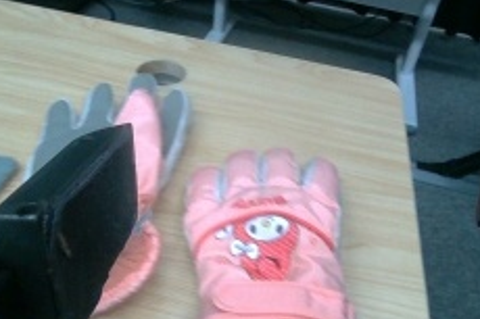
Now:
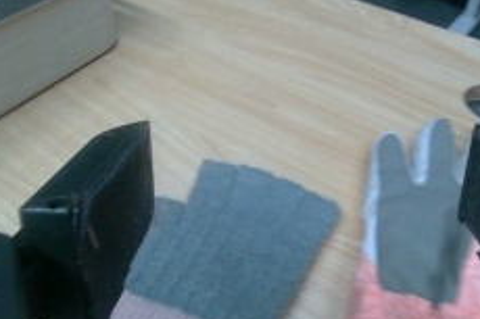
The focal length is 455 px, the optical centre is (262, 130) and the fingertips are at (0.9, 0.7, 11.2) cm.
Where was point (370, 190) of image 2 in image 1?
[37, 141]
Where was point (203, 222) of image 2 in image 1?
out of view
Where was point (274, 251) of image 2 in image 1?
out of view
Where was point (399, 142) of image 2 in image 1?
[68, 105]
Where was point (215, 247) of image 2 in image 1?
out of view
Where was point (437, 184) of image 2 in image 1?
[89, 126]
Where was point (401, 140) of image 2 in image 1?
[69, 103]
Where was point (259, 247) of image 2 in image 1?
out of view
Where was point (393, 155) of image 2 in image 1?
[61, 114]
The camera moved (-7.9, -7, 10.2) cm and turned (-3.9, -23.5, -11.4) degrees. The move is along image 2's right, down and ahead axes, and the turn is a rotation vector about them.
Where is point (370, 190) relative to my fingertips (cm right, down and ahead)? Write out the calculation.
Same point in image 1: (37, 141)
Lens distortion: small
Without the rotation = (37, 141) rotated by (3.9, 23.5, 11.4) degrees = (243, 88)
Disparity in x = 243 − 370 = -127 px
Pixels from centre = 243 − 262 = -19 px
Depth = (focal length × move right − pixels from centre × move ahead) / disparity = (455 × (-7.9) − (-19) × 10.2) / (-127) = (-3594.5 − (-193.8)) / (-127) = -3400.7 / (-127) = 26.8 cm
Right of the camera = (x − centre x) × depth / focal length = (370 − 262) × 26.8 / 455 = 6.4 cm
Down from the camera = (y − centre y) × depth / focal length = (190 − 130) × 26.8 / 455 = 3.5 cm
From the fingertips = (right, down, depth) − fingertips = (6.4, 3.5, 26.8) − (0.9, 0.7, 11.2) = (5.5, 2.8, 15.6) cm
Would closing now pinch that exact spot? no
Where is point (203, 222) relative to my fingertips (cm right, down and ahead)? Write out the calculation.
Same point in image 1: out of view, so can't triangulate
Estimated depth ≈ 26.2 cm
Right of the camera = (x − centre x) × depth / focal length = (203 − 262) × 26.2 / 455 = -3.4 cm
Down from the camera = (y − centre y) × depth / focal length = (222 − 130) × 26.2 / 455 = 5.3 cm
From the fingertips = (right, down, depth) − fingertips = (-3.4, 5.3, 26.2) − (0.9, 0.7, 11.2) = (-4.3, 4.6, 15.0) cm
Would closing now pinch that exact spot? no
